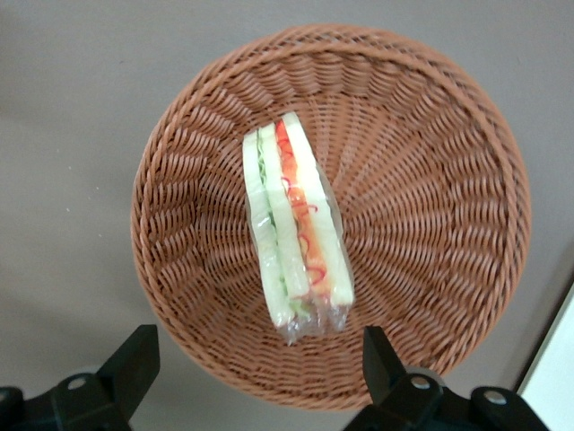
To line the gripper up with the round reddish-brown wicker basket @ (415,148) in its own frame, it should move 11 centimeters to the right and 9 centimeters up.
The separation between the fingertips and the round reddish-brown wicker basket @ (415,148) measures 20 centimeters.
